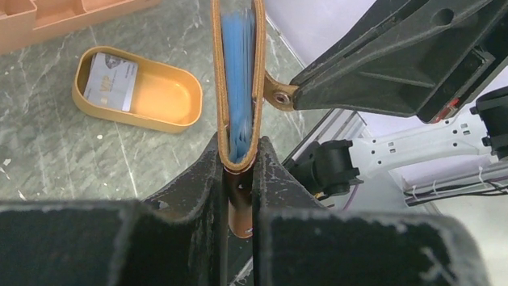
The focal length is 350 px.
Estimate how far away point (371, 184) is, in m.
0.806
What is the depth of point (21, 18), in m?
0.427
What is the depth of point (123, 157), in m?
0.508
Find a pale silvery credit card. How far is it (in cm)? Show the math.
Position in the image: (108, 93)
Endpoints: (89, 76), (133, 87)
Span in the image = √((133 − 89)² + (87 − 76)²) = 45 px
Actual span ≈ 6.3 cm
Distance = focal length × actual span / span in the image = 350 × 6.3 / 45 = 49.0 cm
